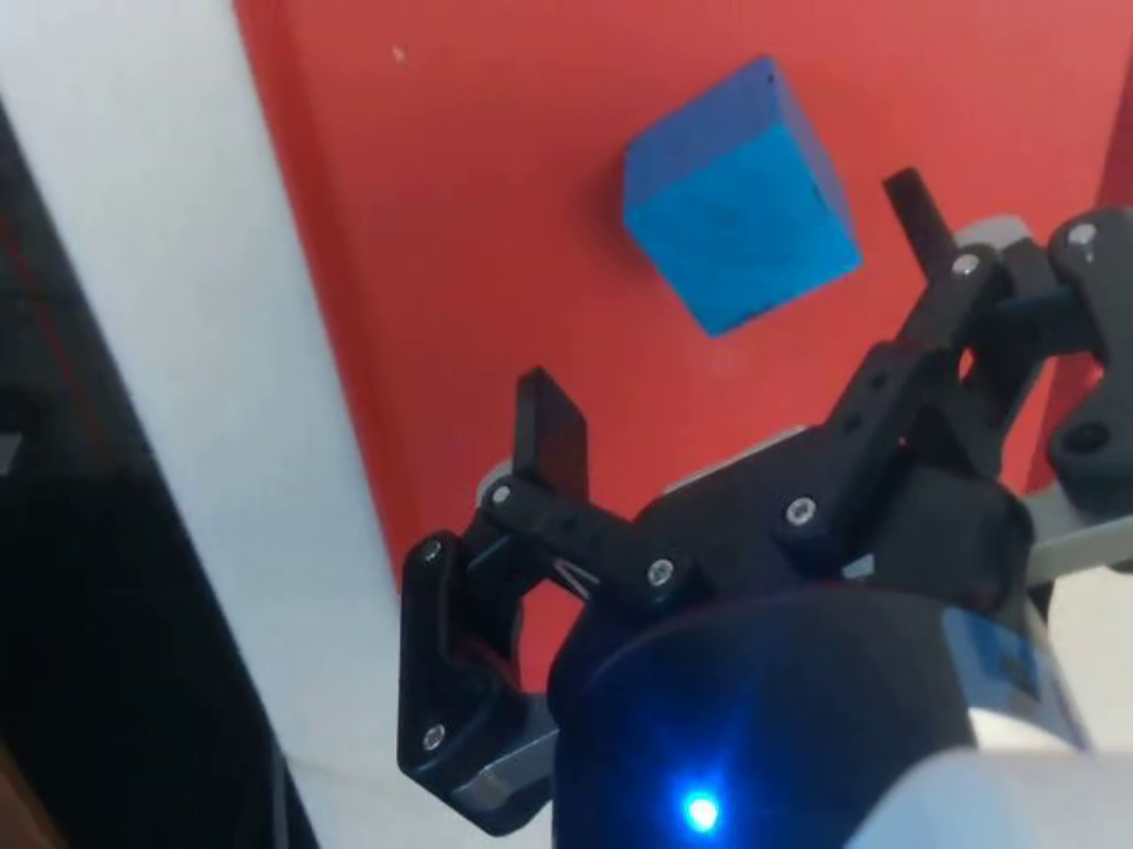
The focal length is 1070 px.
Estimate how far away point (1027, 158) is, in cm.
32.6
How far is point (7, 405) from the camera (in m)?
1.499
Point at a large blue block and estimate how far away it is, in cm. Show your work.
Position in the image: (737, 211)
Endpoints: (681, 110), (787, 300)
Apparent size = √((787 - 681)² + (300 - 110)²) = 218 px
Physical size ≈ 6.4 cm
Depth = focal length · physical size / apparent size = 1070 · 6.4 / 218 = 31.4 cm
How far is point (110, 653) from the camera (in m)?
1.728
